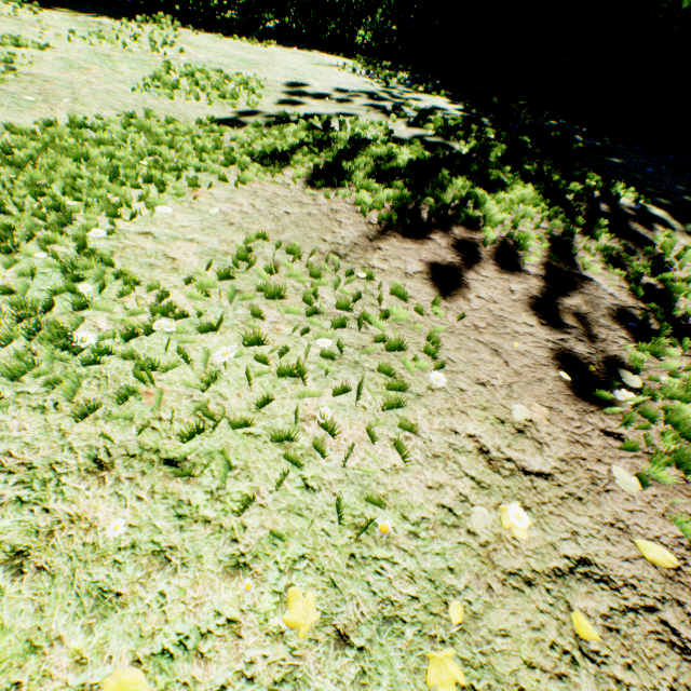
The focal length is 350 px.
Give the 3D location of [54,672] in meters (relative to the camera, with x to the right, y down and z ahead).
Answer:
(-0.69, 0.78, 0.82)

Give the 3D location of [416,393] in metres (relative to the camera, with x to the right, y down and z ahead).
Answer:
(0.32, 0.22, 1.56)

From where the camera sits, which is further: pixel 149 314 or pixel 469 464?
pixel 149 314

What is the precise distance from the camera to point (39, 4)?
673cm

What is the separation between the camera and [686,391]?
185cm

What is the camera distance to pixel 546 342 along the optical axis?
2043 mm

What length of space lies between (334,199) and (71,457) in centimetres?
261

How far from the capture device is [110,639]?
2.87 feet

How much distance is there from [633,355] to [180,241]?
2.81 m

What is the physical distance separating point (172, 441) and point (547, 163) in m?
5.13

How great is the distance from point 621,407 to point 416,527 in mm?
1291

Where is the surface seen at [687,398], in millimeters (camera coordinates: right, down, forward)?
(1779, 278, 1799)

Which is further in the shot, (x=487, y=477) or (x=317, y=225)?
(x=317, y=225)

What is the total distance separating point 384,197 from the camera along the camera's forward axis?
304cm

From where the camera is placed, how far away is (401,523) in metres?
1.17

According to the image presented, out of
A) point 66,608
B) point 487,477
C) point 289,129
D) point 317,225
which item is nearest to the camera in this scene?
point 66,608

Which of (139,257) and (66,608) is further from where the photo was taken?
(139,257)

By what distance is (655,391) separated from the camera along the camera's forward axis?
1.86m

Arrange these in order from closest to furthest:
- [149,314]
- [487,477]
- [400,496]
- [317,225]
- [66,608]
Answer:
[66,608] < [400,496] < [487,477] < [149,314] < [317,225]

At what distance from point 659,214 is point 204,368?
5.00m

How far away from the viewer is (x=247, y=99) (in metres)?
4.68

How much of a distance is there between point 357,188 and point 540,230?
1717mm

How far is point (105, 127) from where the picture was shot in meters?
3.21
